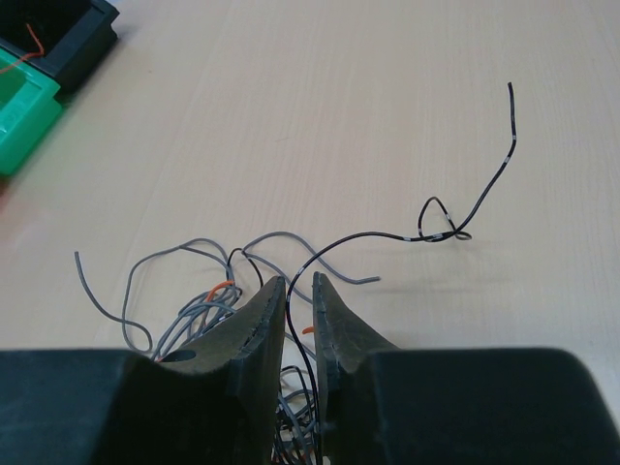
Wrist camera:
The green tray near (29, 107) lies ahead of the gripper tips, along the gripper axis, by 28.3 cm.
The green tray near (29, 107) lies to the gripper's left.
